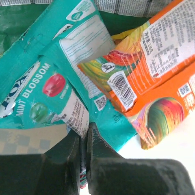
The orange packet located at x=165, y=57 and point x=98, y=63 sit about 60 mm from each other.
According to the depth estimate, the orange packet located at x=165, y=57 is 138 mm from the camera.
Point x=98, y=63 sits 124 mm from the camera.
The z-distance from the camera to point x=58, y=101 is 106 mm.
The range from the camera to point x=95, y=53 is 135 mm.
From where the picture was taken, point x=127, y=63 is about 129 mm away.
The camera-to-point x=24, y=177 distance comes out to 30 mm.
